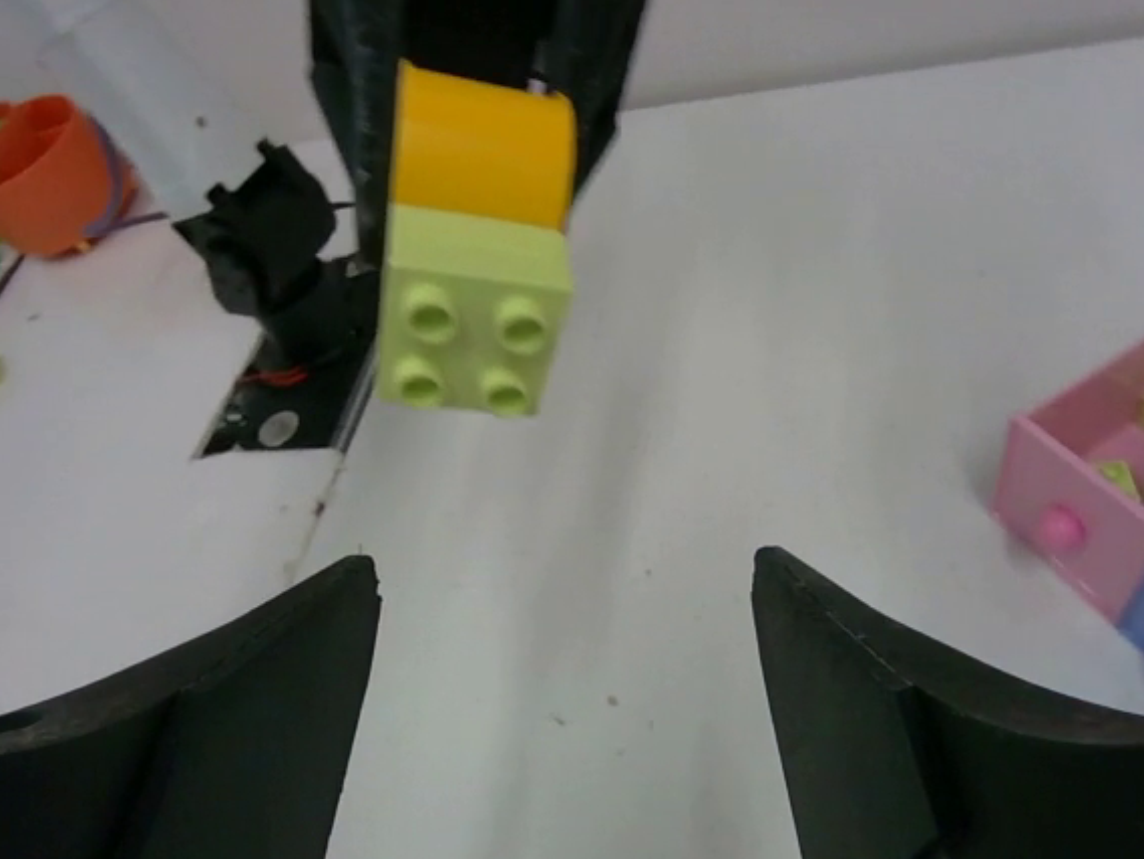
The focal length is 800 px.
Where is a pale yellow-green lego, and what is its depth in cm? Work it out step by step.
Location: (475, 300)
Opposite edges: (464, 407), (483, 217)
Span in the image = sqrt((483 - 464)^2 + (407 - 217)^2) = 191 px
Physical span: about 3.5 cm
Distance from the camera = focal length * physical span / span in the image = 800 * 3.5 / 191 = 14.7 cm
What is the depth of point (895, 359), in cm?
45.9
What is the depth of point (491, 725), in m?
0.387
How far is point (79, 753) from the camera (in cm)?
6.4
